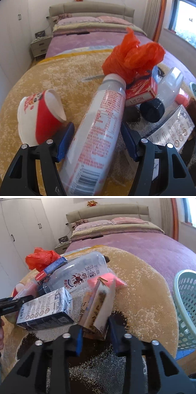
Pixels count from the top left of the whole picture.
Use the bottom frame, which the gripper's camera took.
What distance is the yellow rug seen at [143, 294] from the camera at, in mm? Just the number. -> 156
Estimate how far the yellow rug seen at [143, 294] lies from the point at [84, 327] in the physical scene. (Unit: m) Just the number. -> 0.119
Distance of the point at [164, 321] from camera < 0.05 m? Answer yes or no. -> no
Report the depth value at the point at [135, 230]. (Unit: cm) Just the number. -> 115.9
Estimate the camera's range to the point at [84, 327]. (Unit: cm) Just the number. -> 9.6
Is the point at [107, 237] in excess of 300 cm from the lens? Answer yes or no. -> no
